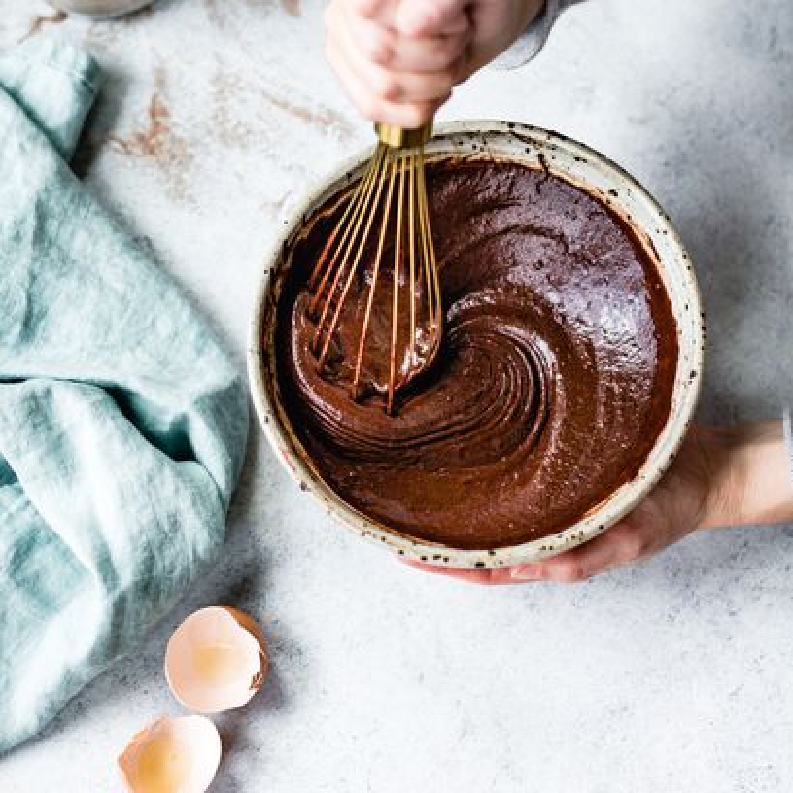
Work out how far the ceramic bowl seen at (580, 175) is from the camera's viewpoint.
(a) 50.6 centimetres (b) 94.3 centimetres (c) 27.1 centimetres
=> b
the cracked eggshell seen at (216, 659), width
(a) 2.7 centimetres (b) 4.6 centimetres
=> b
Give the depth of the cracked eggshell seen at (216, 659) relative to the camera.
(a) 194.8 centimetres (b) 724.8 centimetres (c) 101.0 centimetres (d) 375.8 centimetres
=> c
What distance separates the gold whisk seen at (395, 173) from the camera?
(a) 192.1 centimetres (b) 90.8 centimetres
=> b
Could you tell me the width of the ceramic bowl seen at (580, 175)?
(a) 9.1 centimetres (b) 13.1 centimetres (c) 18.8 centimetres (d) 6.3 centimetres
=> c
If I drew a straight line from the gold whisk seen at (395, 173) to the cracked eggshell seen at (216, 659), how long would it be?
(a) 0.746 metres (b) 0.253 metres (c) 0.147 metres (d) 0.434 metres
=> b
